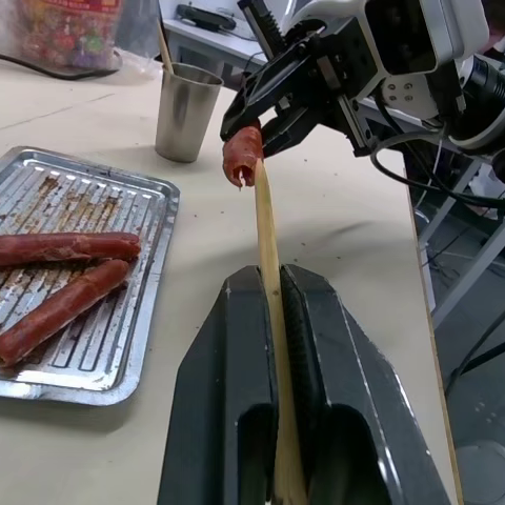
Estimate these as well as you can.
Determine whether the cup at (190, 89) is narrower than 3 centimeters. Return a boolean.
false
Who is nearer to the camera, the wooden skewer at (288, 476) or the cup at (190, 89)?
wooden skewer
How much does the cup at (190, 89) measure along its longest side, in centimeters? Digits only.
10
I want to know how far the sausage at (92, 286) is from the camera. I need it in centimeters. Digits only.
22
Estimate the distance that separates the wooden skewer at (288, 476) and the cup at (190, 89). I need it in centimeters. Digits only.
39
